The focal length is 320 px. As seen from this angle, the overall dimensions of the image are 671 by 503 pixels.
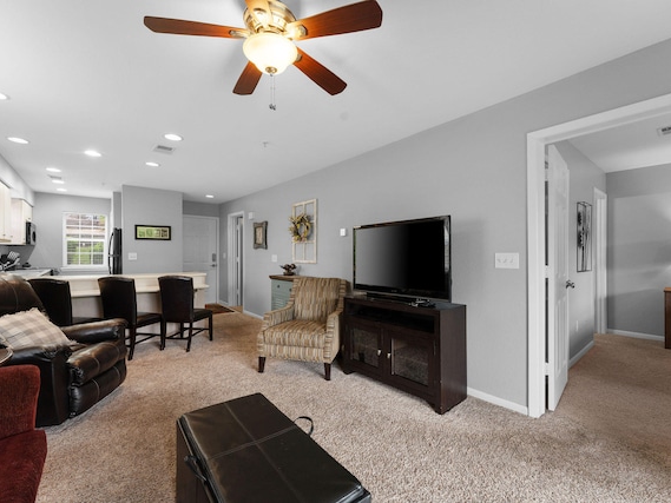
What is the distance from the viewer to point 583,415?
2.32 metres

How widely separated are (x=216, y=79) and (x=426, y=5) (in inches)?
55.1

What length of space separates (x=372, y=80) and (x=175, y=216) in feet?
16.2

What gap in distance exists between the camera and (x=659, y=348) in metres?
3.90

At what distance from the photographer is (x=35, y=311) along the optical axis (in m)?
2.39

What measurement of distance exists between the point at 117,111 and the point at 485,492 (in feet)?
12.0

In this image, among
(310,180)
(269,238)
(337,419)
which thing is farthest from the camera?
(269,238)

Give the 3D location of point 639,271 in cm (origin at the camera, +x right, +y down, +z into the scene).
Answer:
(420, 28, 437)

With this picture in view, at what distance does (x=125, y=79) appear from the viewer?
2.14m

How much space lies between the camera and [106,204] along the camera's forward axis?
700cm

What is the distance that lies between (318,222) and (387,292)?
5.79 feet

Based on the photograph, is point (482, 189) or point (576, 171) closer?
point (482, 189)

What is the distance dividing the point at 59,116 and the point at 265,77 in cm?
199

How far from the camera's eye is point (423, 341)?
2476 millimetres

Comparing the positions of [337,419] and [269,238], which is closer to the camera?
[337,419]

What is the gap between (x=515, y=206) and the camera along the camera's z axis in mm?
2408

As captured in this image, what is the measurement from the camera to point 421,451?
1894 millimetres

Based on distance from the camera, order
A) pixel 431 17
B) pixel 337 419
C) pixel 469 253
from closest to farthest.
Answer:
pixel 431 17 < pixel 337 419 < pixel 469 253

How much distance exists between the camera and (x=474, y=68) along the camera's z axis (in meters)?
2.03

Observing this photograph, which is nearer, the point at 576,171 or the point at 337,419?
the point at 337,419

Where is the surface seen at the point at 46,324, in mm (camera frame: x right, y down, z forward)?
(-2155, 545, 2354)

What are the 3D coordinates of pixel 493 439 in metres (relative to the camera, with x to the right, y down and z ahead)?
(1.01, 1.20, 2.02)

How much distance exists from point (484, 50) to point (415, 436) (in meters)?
2.41
